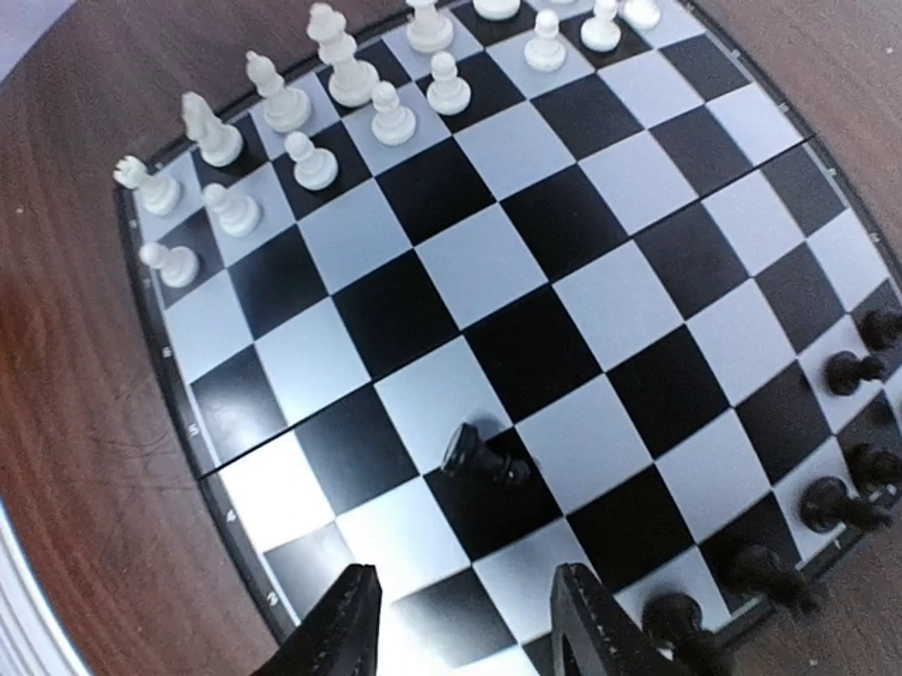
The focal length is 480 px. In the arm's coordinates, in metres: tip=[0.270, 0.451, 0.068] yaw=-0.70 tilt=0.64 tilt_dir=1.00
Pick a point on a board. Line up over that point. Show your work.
Board: pixel (612, 266)
Spot straight below the gripper: (479, 547)
Gap right in the image ~ 0.045 m
Gap up in the image ~ 0.085 m
Image right, in the arm's axes = (cos(yaw), sin(yaw)) = (cos(-0.70), sin(-0.70)) = (0.765, -0.644)
Image up, in the arm's axes = (-sin(yaw), cos(yaw)) = (0.644, 0.765)
Move = gap right * image right + gap up * image up = 0.045 * (0.765, -0.644) + 0.085 * (0.644, 0.765) = (0.089, 0.036) m
Goal = tip + move = (0.270, 0.451) + (0.089, 0.036) = (0.359, 0.487) m
Length of the move = sqrt(0.089**2 + 0.036**2) = 0.096 m
Lined up to begin with (within 0.02 m)? 0.096 >= 0.02, so no
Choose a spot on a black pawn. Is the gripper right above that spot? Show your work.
Black pawn: pixel (671, 616)
Spot straight below the gripper: (479, 547)
Gap right in the image ~ 0.057 m
Gap up in the image ~ -0.024 m
Image right, in the arm's axes = (cos(yaw), sin(yaw)) = (cos(-0.70), sin(-0.70)) = (0.765, -0.644)
Image up, in the arm's axes = (-sin(yaw), cos(yaw)) = (0.644, 0.765)
Move = gap right * image right + gap up * image up = 0.057 * (0.765, -0.644) + (-0.024) * (0.644, 0.765) = (0.028, -0.055) m
Goal = tip + move = (0.270, 0.451) + (0.028, -0.055) = (0.298, 0.396) m
Length of the move = sqrt(0.028**2 + (-0.055)**2) = 0.062 m
Lined up (within 0.02 m)? 0.062 >= 0.02, so no
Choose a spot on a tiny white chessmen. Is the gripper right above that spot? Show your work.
Tiny white chessmen: pixel (158, 190)
Spot straight below the gripper: (479, 547)
Gap right in the image ~ -0.123 m
Gap up in the image ~ 0.126 m
Image right, in the arm's axes = (cos(yaw), sin(yaw)) = (cos(-0.70), sin(-0.70)) = (0.765, -0.644)
Image up, in the arm's axes = (-sin(yaw), cos(yaw)) = (0.644, 0.765)
Move = gap right * image right + gap up * image up = -0.123 * (0.765, -0.644) + 0.126 * (0.644, 0.765) = (-0.013, 0.176) m
Goal = tip + move = (0.270, 0.451) + (-0.013, 0.176) = (0.257, 0.627) m
Length of the move = sqrt((-0.013)**2 + 0.176**2) = 0.176 m
Lined up (within 0.02 m)? 0.176 >= 0.02, so no
